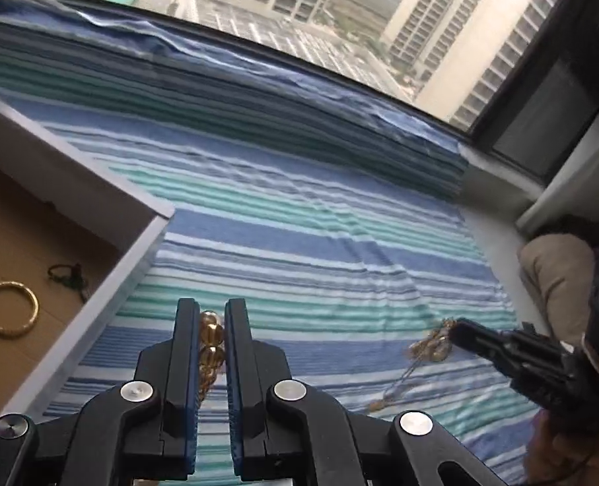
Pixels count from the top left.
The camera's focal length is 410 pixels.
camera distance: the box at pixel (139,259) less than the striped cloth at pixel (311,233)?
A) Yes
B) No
A
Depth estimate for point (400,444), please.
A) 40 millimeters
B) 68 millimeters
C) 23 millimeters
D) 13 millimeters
B
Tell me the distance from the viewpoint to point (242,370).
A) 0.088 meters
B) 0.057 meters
A
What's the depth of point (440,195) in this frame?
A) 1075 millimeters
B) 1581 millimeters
A
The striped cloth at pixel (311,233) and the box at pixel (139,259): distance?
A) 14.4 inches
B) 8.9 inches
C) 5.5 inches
A
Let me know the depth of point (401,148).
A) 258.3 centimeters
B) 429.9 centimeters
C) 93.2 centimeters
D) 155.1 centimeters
C
